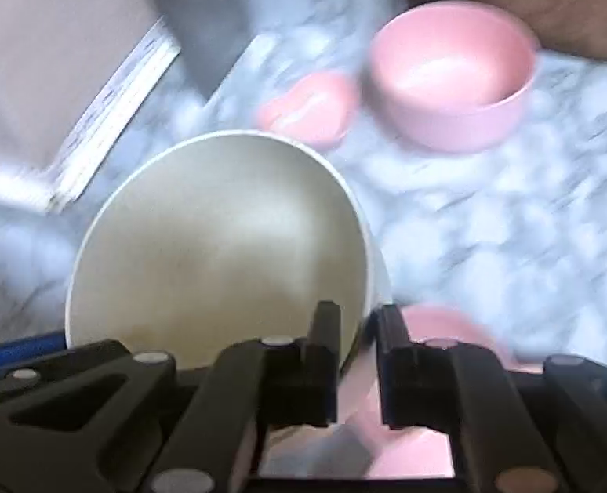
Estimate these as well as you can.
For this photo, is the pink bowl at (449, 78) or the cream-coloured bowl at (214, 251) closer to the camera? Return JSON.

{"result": "cream-coloured bowl"}

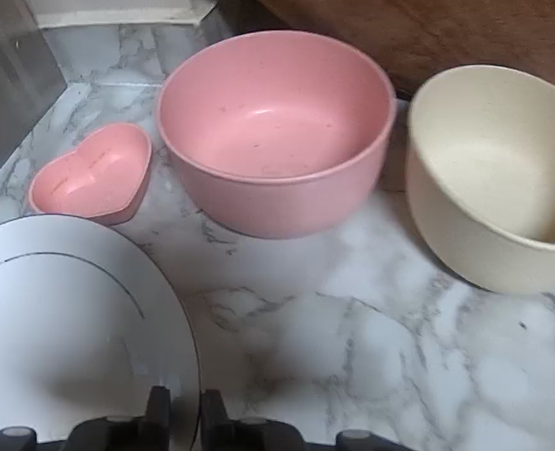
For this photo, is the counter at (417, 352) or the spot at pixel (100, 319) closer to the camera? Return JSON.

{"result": "spot at pixel (100, 319)"}

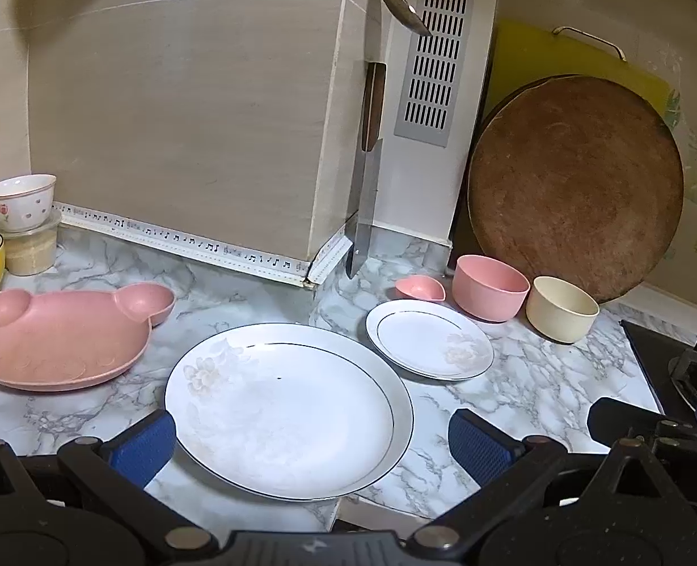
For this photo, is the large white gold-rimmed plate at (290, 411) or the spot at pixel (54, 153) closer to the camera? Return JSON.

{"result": "large white gold-rimmed plate at (290, 411)"}

